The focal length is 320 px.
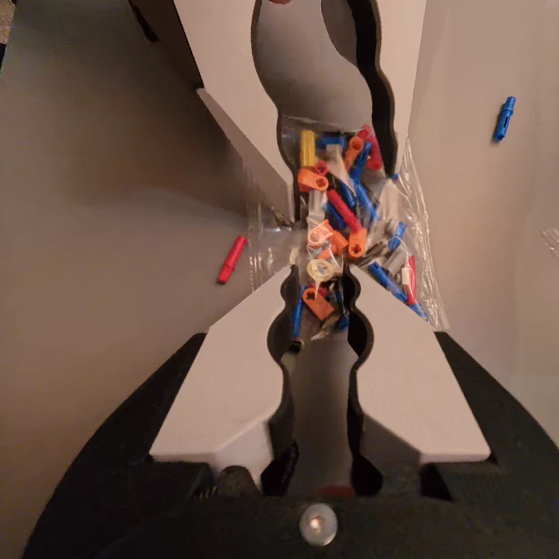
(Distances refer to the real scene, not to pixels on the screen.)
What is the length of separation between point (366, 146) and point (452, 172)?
4.9 centimetres

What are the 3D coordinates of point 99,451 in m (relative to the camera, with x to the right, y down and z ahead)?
(-0.034, 0.034, 0.066)

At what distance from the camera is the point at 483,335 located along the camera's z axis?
14.4 cm

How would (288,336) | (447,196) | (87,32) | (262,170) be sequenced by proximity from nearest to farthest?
1. (288,336)
2. (262,170)
3. (447,196)
4. (87,32)

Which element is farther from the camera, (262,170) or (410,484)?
(262,170)

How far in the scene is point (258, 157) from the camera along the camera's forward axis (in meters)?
0.13

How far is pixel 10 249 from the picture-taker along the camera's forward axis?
17.5 cm

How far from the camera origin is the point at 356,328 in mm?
103

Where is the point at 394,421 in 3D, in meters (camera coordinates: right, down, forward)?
(0.025, 0.030, 0.065)

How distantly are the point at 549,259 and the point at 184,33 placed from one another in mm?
180

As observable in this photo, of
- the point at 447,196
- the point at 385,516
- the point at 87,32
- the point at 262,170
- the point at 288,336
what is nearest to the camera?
the point at 385,516

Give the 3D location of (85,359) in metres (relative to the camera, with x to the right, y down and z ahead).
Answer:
(-0.087, 0.037, 0.159)

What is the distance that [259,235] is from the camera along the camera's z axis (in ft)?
0.54

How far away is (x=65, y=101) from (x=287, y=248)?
0.458 feet

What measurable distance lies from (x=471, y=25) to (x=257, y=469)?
0.812 feet

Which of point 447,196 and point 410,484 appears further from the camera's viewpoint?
point 447,196

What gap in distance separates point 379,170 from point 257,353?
12.4 cm

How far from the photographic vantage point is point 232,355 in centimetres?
8.7

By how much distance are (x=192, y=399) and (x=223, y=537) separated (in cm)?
3.2

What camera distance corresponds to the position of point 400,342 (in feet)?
0.28

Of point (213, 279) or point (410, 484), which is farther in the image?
point (213, 279)

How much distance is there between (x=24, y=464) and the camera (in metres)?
0.15

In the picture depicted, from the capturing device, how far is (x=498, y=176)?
0.529 feet
